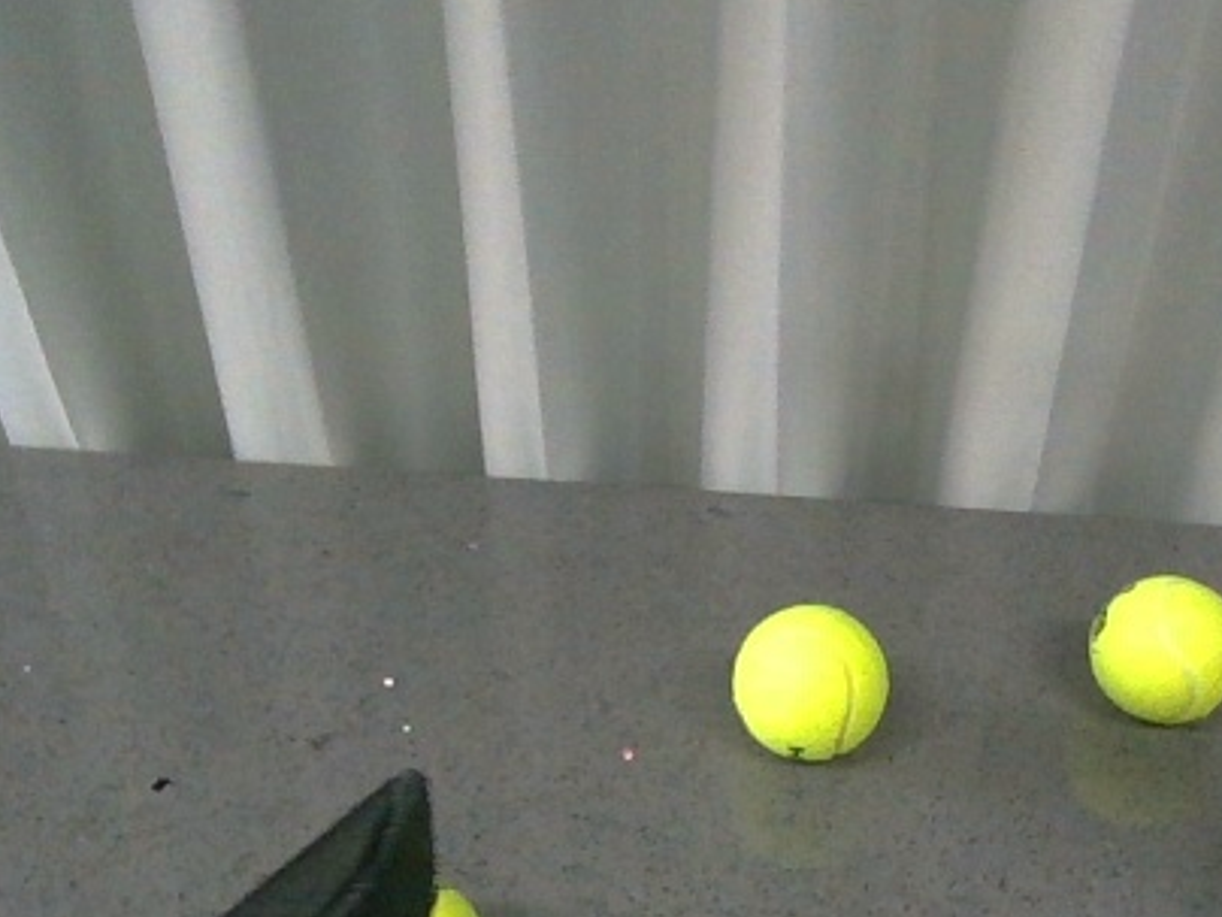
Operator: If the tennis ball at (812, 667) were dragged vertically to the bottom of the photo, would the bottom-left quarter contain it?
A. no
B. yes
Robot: A.
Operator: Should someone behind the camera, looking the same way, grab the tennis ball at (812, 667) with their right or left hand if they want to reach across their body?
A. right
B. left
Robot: B.
